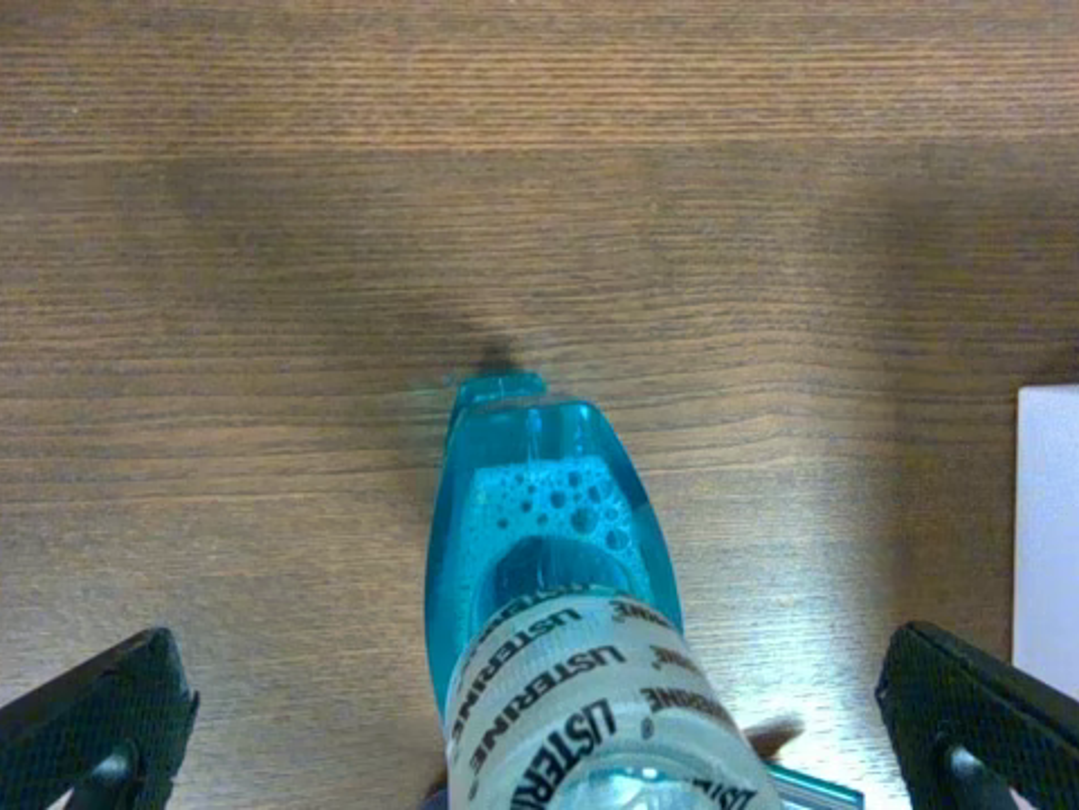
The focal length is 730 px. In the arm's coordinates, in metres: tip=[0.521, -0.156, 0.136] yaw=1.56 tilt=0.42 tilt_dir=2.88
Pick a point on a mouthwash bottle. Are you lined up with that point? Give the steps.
Mouthwash bottle: pixel (590, 723)
Where the gripper would land: (535, 665)
Gap right in the picture ≈ 0.002 m
Gap up in the picture ≈ 0.007 m (measured in the arm's xy plane; from this camera angle, the point appears below the landing spot)
Picture right, in the arm's axes = (cos(yaw), sin(yaw)) = (cos(1.56), sin(1.56)) = (0.011, 1.000)
Picture up, in the arm's axes = (-sin(yaw), cos(yaw)) = (-1.000, 0.011)
Move = gap right × picture right + gap up × picture up = 0.002 × (0.011, 1.000) + 0.007 × (-1.000, 0.011) = (-0.007, 0.002) m
Goal = tip + move = (0.521, -0.156) + (-0.007, 0.002) = (0.514, -0.154) m
Length of the move = √((-0.007)² + 0.002²) = 0.007 m
Lined up (within 0.02 m)? 0.007 < 0.02, so yes
